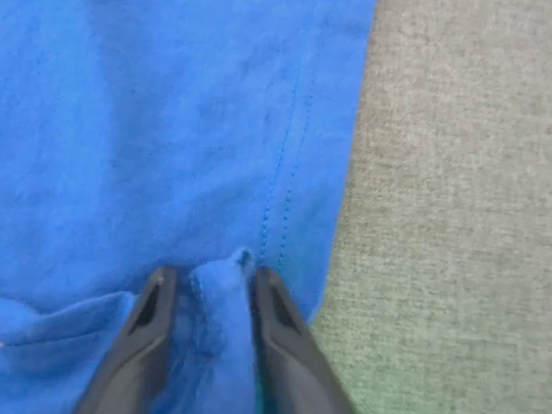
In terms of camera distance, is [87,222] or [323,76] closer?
[87,222]

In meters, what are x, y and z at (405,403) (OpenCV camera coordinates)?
(0.033, 0.049, 0.098)

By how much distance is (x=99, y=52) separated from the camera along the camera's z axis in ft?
0.394

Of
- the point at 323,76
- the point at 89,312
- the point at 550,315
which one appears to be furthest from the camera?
the point at 323,76

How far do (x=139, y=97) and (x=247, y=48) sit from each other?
0.039 metres

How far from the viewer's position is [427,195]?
0.119 metres

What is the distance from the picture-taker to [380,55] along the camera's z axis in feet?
0.449

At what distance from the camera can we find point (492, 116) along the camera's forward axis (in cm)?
13.4

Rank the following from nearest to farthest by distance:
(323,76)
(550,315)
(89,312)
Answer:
(89,312)
(550,315)
(323,76)

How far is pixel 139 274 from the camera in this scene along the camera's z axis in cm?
10.1

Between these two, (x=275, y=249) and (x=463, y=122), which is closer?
(x=275, y=249)

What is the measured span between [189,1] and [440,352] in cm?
13.3

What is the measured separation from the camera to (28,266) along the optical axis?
0.315 feet

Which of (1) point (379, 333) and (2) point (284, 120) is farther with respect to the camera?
(2) point (284, 120)

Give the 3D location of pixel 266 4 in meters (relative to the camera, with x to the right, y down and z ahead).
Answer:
(-0.004, -0.068, 0.141)

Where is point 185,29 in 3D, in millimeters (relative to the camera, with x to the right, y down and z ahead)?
(-30, -58, 133)

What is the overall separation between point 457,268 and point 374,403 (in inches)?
1.70

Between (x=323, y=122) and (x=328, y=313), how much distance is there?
58mm

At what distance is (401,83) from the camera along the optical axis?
133 millimetres

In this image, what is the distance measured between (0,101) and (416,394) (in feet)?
0.473

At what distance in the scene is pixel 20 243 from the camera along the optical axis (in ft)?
0.321

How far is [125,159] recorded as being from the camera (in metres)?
0.110

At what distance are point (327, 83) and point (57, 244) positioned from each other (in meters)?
0.095
